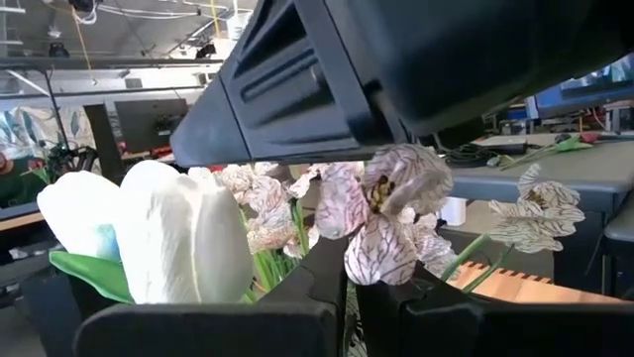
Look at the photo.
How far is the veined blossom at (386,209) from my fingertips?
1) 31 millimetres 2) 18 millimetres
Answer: 1
